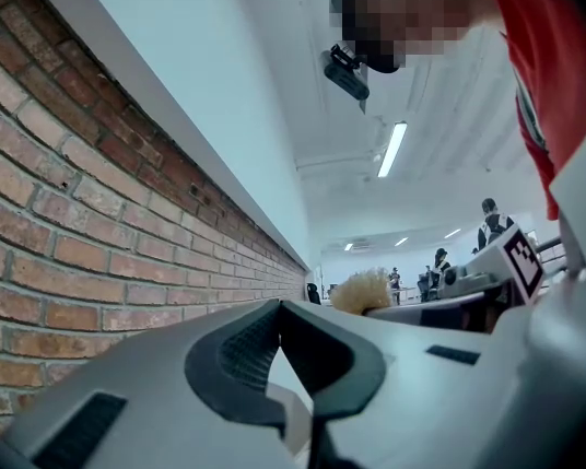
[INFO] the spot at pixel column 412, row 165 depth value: 316 centimetres
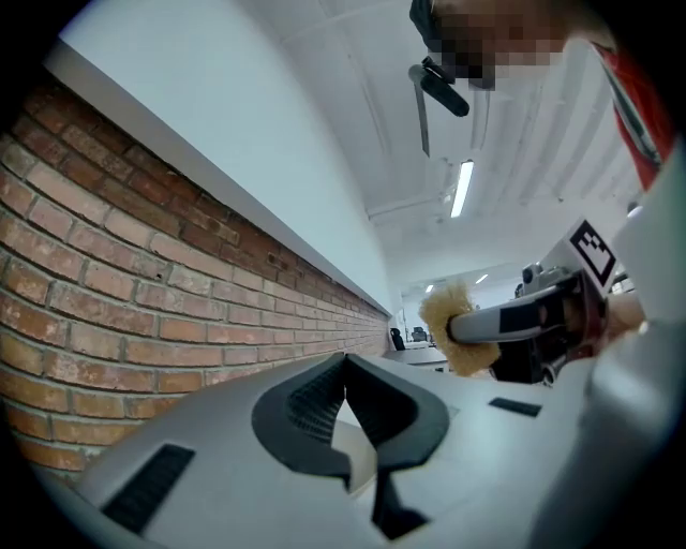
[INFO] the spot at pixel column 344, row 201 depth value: 128 centimetres
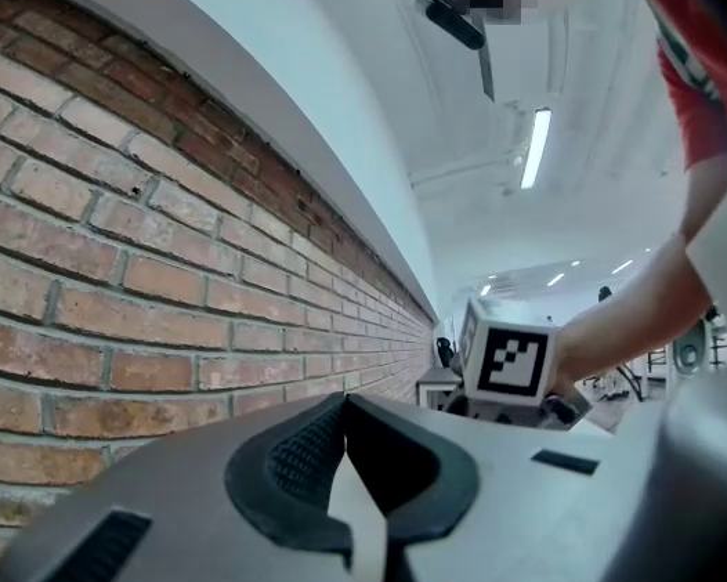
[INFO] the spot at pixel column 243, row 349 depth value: 31 centimetres
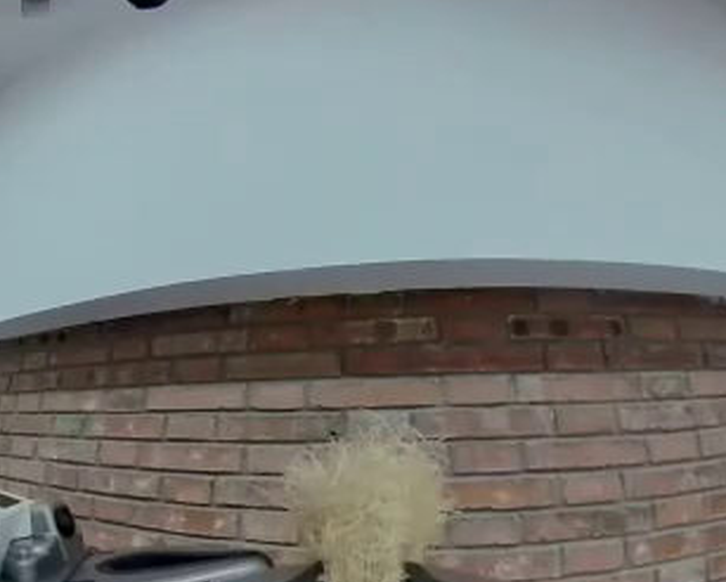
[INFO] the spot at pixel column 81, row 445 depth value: 63 centimetres
